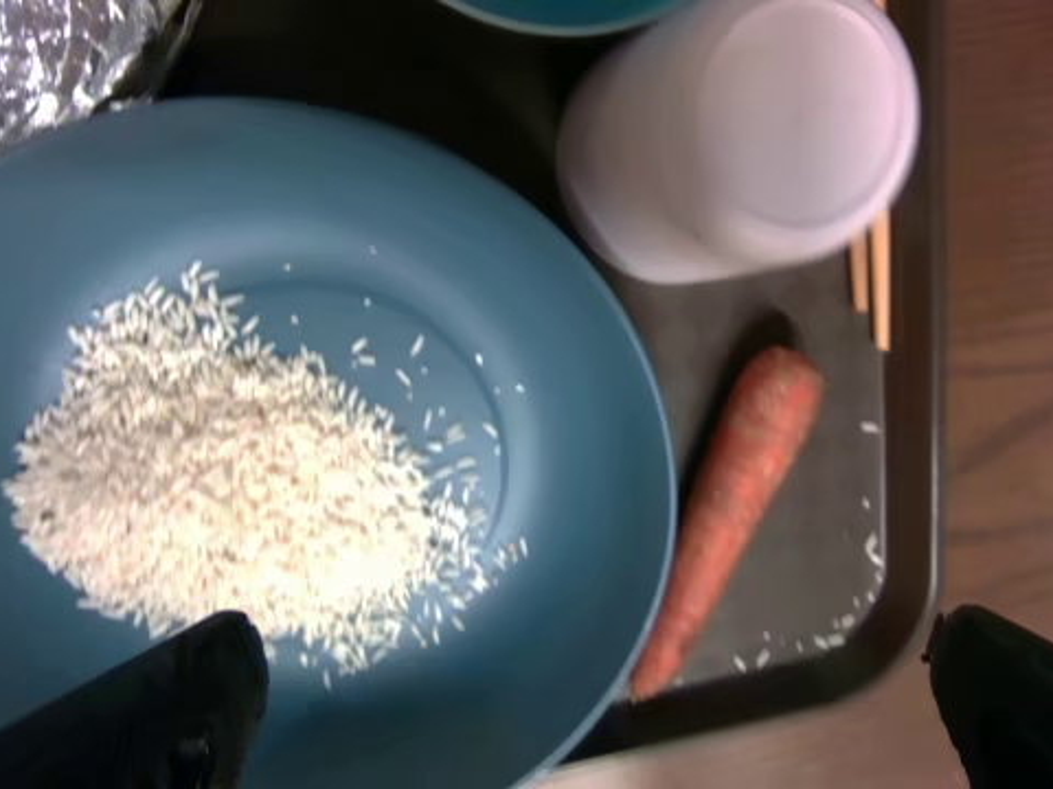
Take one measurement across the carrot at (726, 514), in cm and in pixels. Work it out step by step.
Physical size ≈ 13.0 cm
Edge pixels: (649, 695), (796, 353)
Apparent size = √((796 - 649)² + (695 - 353)²) = 372 px
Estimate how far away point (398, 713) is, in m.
0.233
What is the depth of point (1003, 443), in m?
0.267
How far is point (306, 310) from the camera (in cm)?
21.0
